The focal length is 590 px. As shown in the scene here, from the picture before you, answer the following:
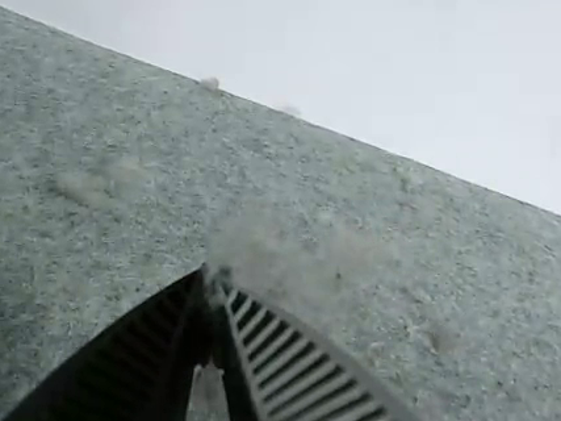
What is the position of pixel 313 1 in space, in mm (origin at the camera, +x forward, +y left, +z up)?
(391, -22, 137)

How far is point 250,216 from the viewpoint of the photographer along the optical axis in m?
0.322

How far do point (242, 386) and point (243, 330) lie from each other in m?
0.015

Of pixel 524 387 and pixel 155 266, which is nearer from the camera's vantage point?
pixel 155 266

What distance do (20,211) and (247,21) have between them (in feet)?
0.698

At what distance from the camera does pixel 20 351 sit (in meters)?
0.208

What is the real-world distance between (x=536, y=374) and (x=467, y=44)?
0.703ft

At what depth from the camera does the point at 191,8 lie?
15.62 inches

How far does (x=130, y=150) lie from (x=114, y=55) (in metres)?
0.114

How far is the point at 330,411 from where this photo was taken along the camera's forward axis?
0.299ft

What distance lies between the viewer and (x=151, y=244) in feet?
0.903

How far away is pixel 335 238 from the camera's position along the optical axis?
0.336 meters

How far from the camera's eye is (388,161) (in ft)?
1.438

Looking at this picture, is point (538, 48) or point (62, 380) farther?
point (538, 48)

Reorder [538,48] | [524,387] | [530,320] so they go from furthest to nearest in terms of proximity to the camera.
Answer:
[538,48] → [530,320] → [524,387]

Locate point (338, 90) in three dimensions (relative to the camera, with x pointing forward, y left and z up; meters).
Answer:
(0.426, -0.041, 0.086)

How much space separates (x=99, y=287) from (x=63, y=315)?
0.021 m

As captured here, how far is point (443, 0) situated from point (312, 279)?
210 millimetres

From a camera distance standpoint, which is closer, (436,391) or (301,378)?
(301,378)

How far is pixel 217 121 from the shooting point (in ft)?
1.275

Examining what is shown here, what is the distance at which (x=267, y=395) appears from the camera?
96 millimetres

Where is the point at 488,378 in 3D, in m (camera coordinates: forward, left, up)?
(0.293, -0.099, -0.080)

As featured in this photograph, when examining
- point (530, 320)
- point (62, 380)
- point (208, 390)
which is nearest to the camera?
point (62, 380)
